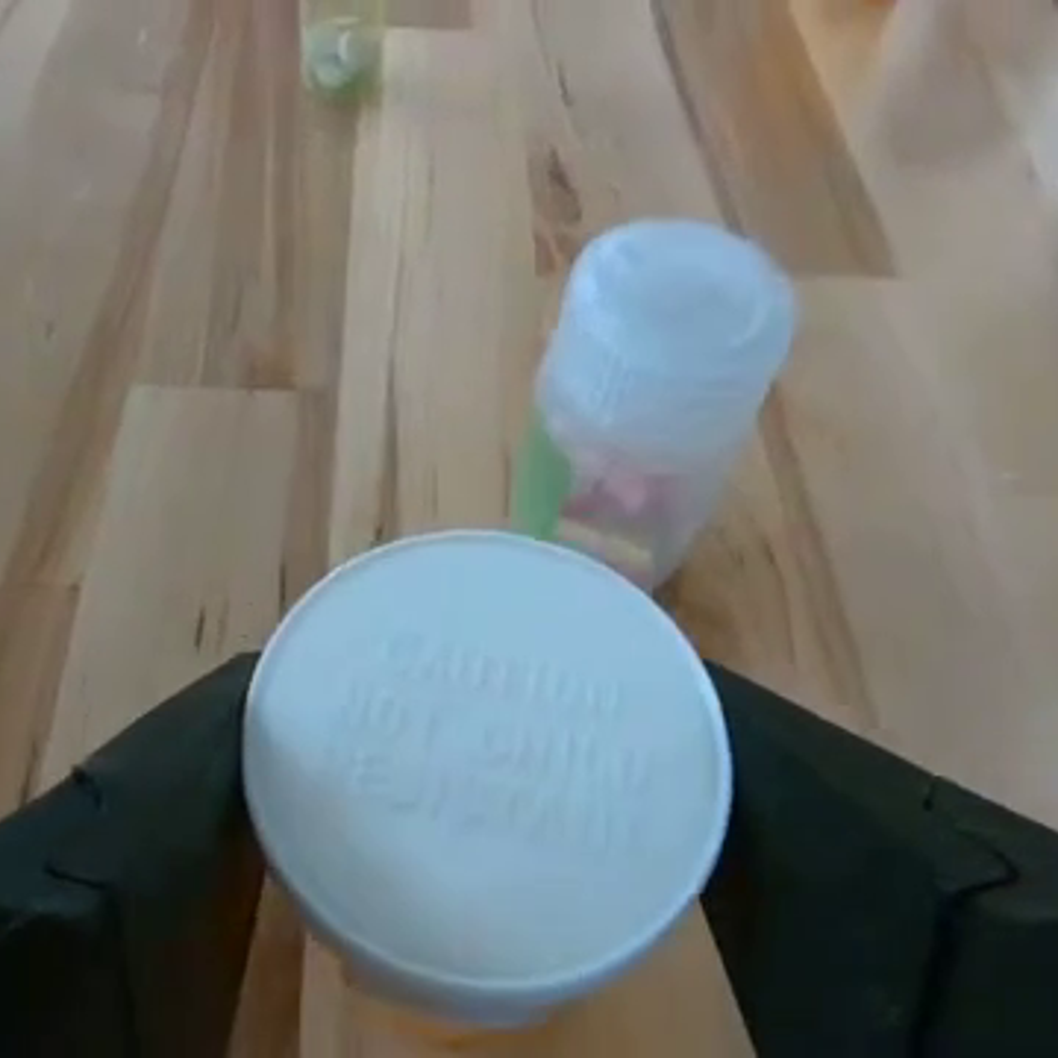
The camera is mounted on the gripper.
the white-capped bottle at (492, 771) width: 4.4 cm
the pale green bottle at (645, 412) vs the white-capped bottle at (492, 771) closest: the white-capped bottle
